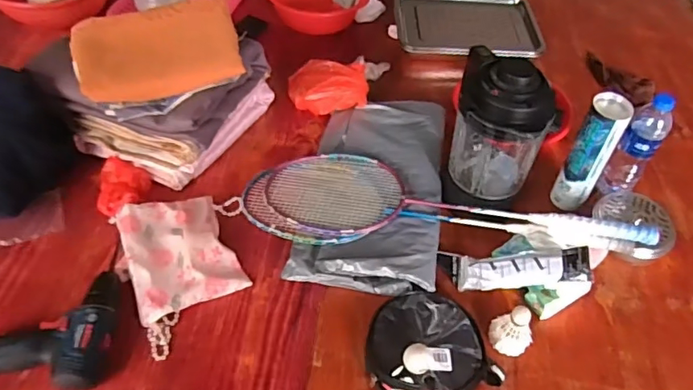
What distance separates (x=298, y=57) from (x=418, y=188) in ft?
1.70

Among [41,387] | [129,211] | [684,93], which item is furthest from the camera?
[684,93]

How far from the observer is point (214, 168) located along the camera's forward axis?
3.335 ft

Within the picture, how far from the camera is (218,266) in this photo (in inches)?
33.38

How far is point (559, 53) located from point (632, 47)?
0.672 ft

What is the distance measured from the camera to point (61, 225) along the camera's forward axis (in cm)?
94.3

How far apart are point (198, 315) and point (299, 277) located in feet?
0.51

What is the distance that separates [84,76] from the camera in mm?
910

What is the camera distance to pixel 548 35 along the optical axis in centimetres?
131.3

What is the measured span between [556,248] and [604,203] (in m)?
0.22

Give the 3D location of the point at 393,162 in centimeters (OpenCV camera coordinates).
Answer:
(8.9, -6.0, 99.0)

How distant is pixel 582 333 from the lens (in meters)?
0.79

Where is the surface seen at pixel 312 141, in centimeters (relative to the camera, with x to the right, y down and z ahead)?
(-6.3, -10.5, 107.2)

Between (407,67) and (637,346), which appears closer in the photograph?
(637,346)

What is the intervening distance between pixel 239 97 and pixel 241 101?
0.02m

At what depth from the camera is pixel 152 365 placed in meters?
0.77

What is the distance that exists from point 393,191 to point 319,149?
192 mm

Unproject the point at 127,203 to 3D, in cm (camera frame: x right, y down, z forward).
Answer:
(-34.7, 1.4, 91.0)

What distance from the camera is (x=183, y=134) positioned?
35.97 inches

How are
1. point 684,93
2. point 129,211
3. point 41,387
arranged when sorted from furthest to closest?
1. point 684,93
2. point 129,211
3. point 41,387

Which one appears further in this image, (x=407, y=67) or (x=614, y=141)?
(x=407, y=67)

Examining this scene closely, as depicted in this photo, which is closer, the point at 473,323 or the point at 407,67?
the point at 473,323

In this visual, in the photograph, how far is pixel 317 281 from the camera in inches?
33.25
